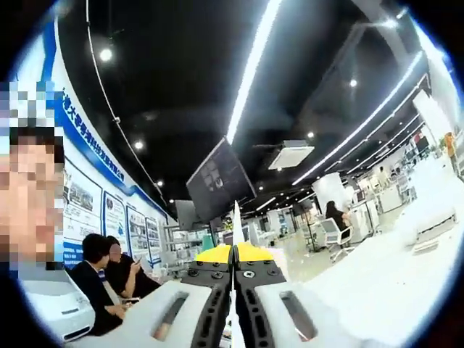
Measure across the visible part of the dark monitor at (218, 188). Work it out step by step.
Actual size ≈ 34.9 cm
Edges: (203, 160), (230, 209)
Size in pixels = √((230 − 203)² + (209 − 160)²) = 56 px
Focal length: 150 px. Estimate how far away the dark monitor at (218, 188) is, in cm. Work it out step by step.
Distance from the camera = focal length × actual size ÷ size in pixels = 150 × 34.9 ÷ 56 = 93.5 cm
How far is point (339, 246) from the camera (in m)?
2.639
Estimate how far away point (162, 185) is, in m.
4.067
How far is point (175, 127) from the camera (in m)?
2.379
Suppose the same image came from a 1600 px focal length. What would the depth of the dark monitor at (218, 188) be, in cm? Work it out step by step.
Distance from the camera = focal length × actual size ÷ size in pixels = 1600 × 34.9 ÷ 56 = 997.1 cm
